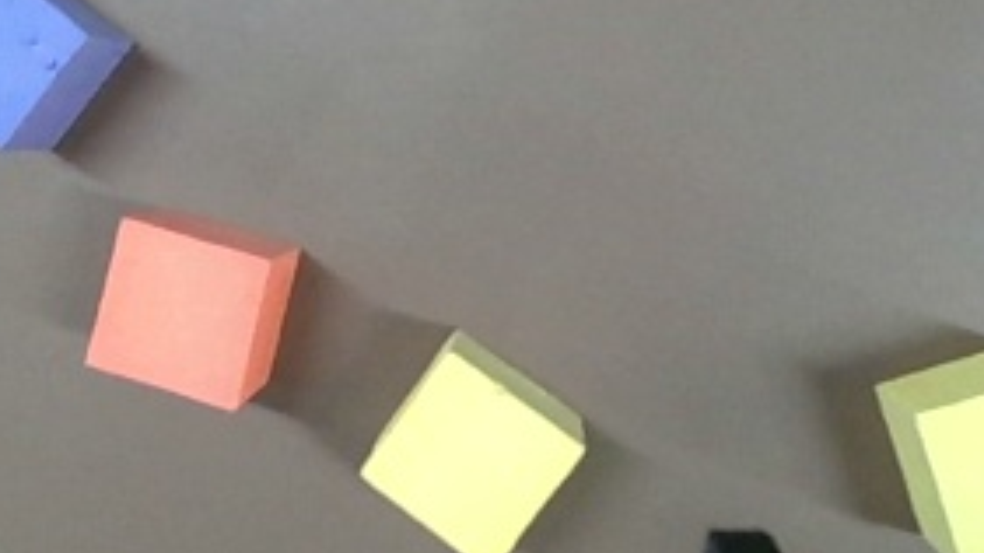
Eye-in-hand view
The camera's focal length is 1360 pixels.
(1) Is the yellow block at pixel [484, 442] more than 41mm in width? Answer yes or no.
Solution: yes
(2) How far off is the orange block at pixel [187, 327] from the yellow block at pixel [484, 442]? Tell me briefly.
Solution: About 120mm, straight-line.
